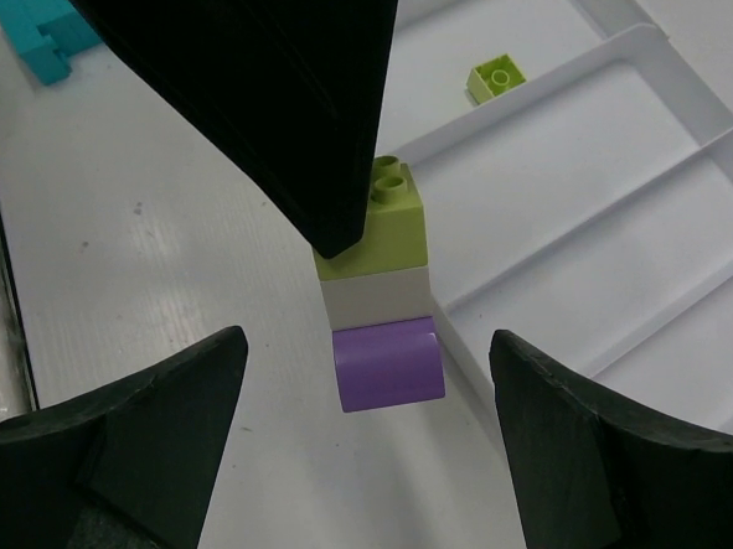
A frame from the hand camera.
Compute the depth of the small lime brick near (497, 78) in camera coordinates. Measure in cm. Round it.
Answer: About 36 centimetres.
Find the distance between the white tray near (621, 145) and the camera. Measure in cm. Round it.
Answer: It's 36 centimetres away.
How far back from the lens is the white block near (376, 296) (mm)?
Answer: Depth: 143 millimetres.
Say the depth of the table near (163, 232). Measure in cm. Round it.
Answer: Approximately 33 centimetres.
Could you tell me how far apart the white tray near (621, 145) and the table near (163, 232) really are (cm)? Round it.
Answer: Best guess: 34 centimetres.
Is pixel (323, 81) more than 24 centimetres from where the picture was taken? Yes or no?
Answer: no
